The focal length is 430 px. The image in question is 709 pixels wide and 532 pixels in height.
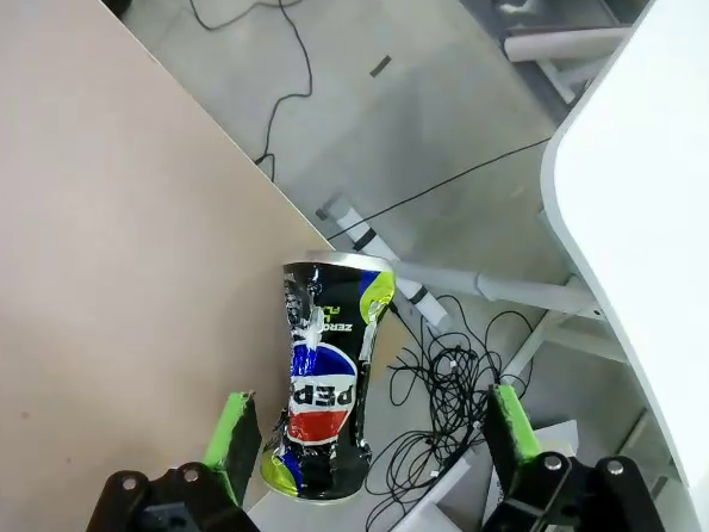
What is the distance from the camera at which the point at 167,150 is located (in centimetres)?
19.2

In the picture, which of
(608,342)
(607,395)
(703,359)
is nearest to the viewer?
(703,359)

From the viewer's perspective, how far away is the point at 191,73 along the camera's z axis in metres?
1.027

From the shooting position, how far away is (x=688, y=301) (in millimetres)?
377

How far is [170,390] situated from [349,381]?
3.70 inches

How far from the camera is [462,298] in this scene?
51.52 inches

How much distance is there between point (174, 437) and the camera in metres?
0.199

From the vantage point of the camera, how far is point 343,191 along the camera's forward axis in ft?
3.889

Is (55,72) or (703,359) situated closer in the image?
(55,72)

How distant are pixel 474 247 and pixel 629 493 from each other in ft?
4.291

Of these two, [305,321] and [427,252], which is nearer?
[305,321]

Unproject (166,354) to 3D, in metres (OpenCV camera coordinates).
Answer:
(-0.094, 0.044, 0.197)

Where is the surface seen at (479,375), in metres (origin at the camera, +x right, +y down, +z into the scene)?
(0.412, 0.359, 1.345)

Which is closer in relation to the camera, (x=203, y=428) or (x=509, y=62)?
(x=203, y=428)

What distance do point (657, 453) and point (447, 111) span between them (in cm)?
196.4

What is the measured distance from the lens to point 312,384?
17.7cm

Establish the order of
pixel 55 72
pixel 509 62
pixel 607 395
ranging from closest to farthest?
pixel 55 72
pixel 509 62
pixel 607 395

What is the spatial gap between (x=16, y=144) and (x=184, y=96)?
0.309 ft

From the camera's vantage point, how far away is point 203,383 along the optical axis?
0.204 m

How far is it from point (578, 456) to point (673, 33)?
1.690m

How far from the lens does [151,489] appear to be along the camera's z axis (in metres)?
0.087

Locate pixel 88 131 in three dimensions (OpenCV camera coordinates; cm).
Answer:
(-13.2, -6.7, 17.7)

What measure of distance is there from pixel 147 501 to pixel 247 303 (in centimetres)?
13.2
